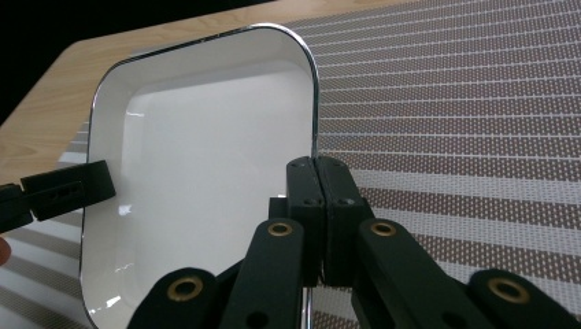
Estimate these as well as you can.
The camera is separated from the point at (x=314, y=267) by 8.1 cm.
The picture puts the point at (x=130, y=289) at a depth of 18.2 cm.
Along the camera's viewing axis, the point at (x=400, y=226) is 7.2 cm out.
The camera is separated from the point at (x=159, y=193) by 19.0 cm.
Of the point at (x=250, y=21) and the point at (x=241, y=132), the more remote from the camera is the point at (x=250, y=21).
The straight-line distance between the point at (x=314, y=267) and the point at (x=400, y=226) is 2.5 cm.
